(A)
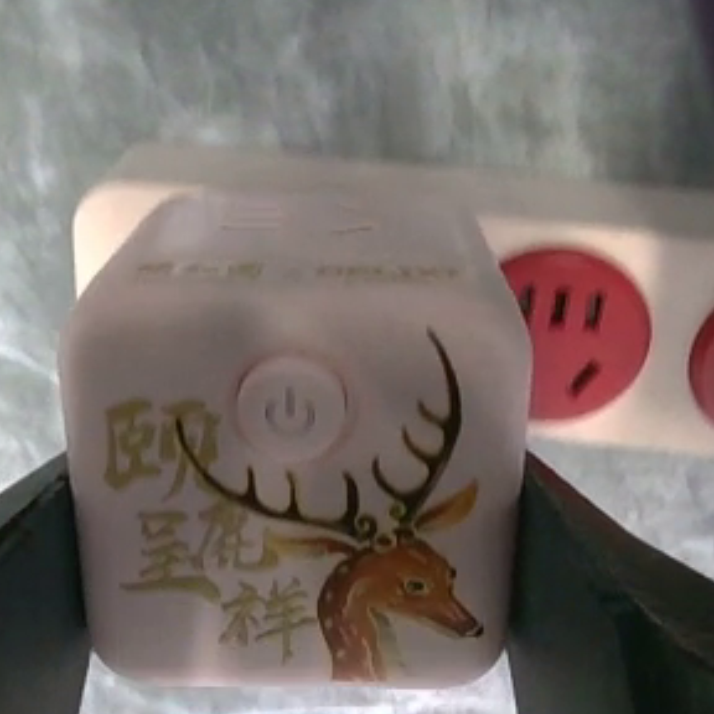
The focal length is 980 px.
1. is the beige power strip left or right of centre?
right
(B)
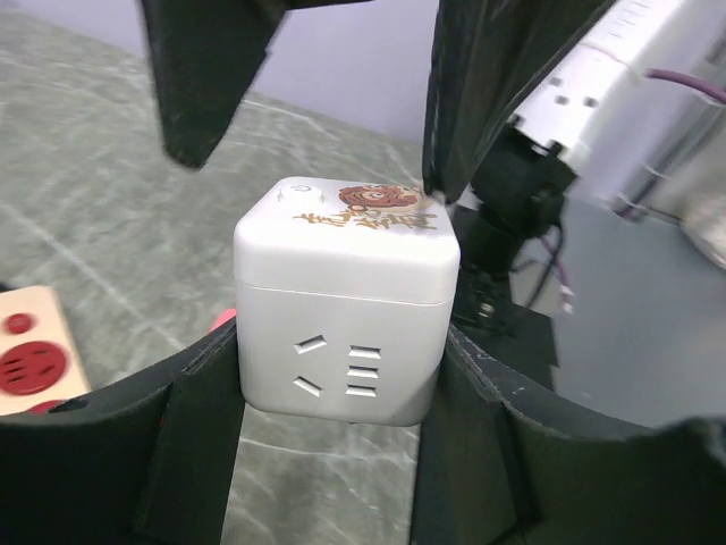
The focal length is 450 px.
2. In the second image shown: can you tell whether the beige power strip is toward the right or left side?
left
